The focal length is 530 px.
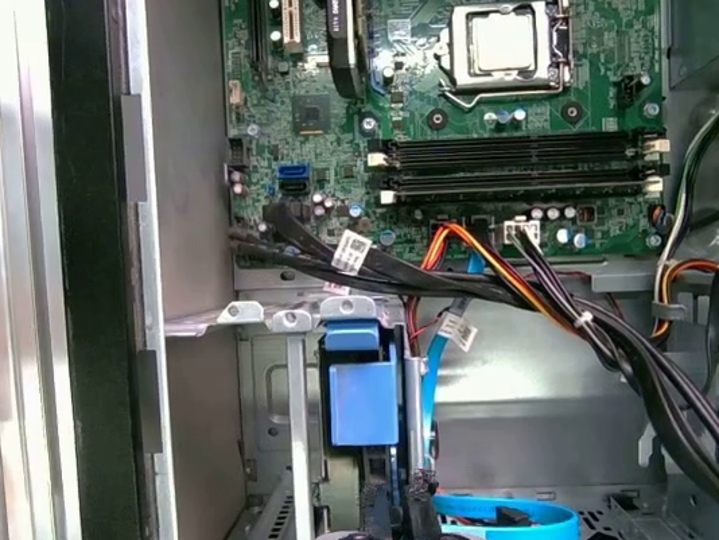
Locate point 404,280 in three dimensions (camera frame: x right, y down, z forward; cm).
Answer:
(2.0, 0.5, 23.9)

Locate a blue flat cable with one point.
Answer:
(498,520)

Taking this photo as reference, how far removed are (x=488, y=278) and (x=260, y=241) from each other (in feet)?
0.37

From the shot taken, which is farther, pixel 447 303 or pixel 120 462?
pixel 447 303

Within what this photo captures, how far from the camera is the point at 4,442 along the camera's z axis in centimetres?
34.1

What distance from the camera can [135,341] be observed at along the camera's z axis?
156mm

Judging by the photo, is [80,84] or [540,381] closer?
[80,84]

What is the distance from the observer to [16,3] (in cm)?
33.6

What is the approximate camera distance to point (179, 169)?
0.23 meters

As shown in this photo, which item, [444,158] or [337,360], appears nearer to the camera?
[337,360]

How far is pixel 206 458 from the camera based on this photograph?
9.86 inches

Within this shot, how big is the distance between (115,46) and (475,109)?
20.1 centimetres

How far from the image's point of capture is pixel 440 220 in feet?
0.93

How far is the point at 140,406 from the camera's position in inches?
6.19

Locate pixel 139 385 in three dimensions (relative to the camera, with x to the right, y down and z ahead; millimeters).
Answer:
(-66, 35, 157)

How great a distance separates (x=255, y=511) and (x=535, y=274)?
203 mm

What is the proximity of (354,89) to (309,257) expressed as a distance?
0.09 m

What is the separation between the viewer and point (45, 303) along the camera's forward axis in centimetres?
33.7
